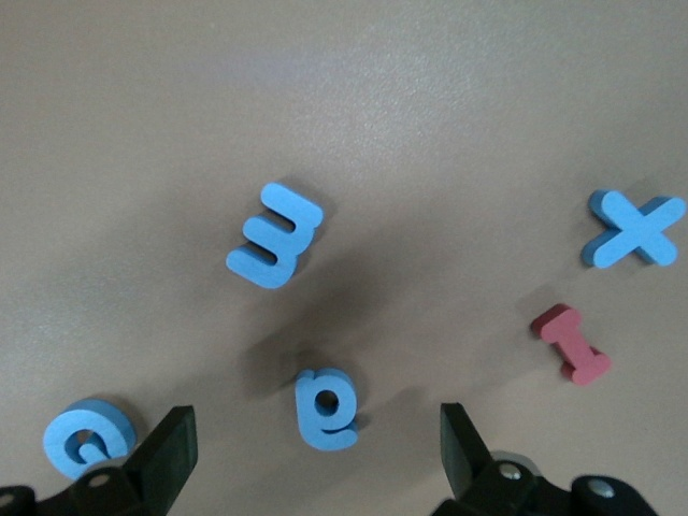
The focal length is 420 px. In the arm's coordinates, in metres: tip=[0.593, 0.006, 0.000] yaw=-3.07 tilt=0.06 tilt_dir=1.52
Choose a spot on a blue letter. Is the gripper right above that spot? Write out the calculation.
Blue letter: pixel (326, 407)
Going straight down, the gripper lands at: (318, 409)
Gap right in the picture ≈ 0.003 m
Gap up in the picture ≈ -0.003 m
Picture right, in the arm's axes = (cos(yaw), sin(yaw)) = (cos(-3.07), sin(-3.07)) = (-0.997, -0.072)
Picture up, in the arm's axes = (-sin(yaw), cos(yaw)) = (0.072, -0.997)
Move = gap right · picture right + gap up · picture up = 0.003 · (-0.997, -0.072) + (-0.003) · (0.072, -0.997) = (-0.003, 0.003) m
New position = tip + move = (0.593, 0.006) + (-0.003, 0.003) = (0.590, 0.009) m
Length of the move = √((-0.003)² + 0.003²) = 0.004 m
Lined up (within 0.02 m)? 0.004 < 0.02, so yes
